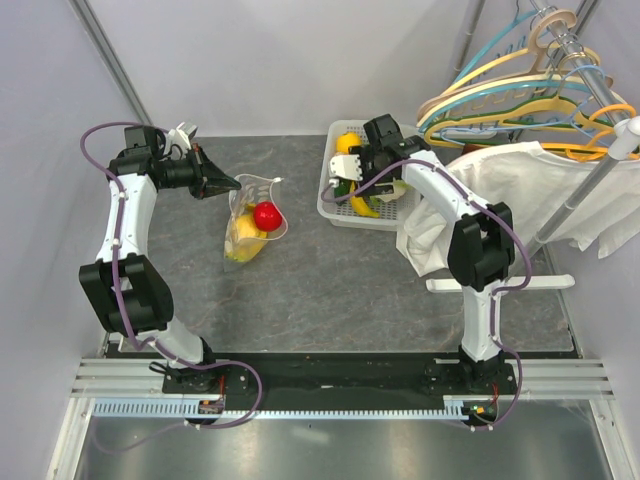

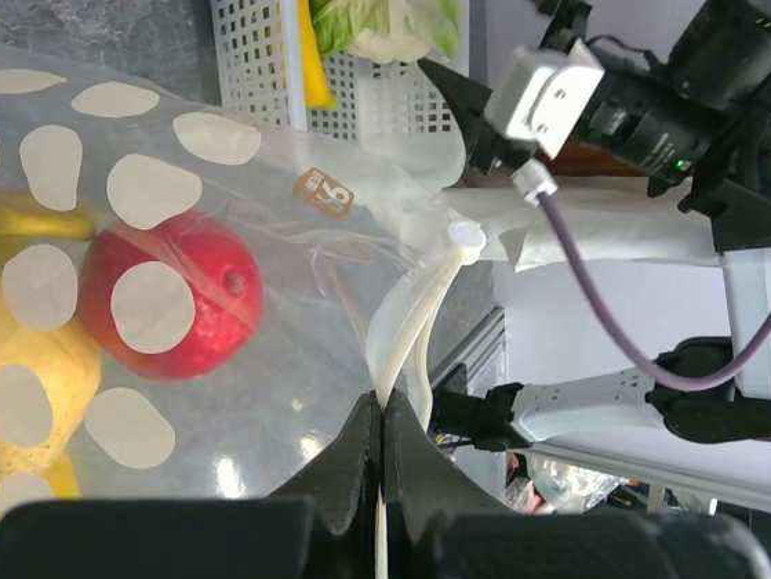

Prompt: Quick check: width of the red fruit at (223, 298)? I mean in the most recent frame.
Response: 6 centimeters

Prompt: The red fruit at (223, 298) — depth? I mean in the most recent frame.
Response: 19 centimeters

